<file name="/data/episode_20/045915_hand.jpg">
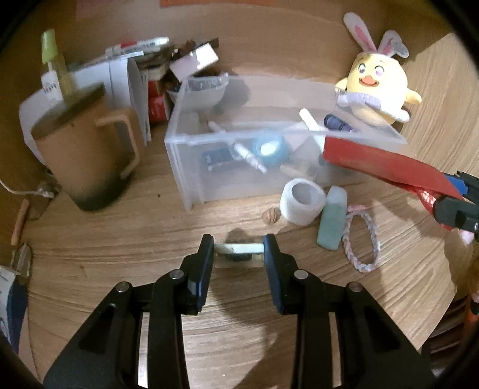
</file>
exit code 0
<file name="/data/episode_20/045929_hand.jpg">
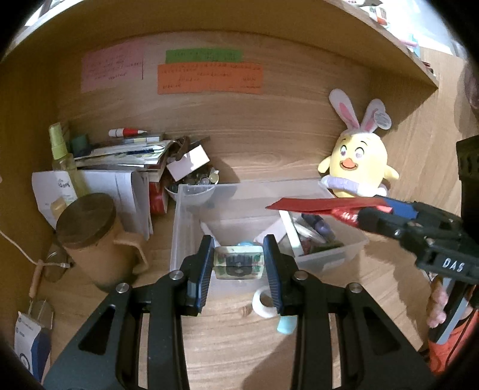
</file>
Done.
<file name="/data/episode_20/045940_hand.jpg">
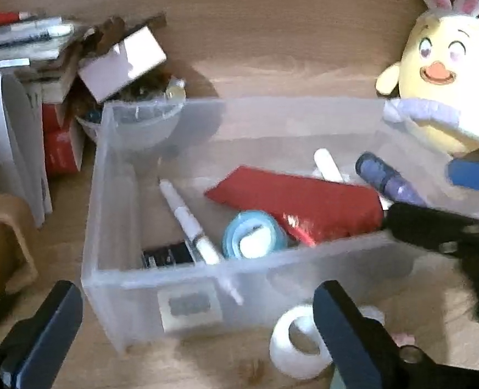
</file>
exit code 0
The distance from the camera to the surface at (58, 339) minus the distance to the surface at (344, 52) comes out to -31.4 centimeters.
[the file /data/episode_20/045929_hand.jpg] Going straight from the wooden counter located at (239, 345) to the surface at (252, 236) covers 18.2 centimeters.
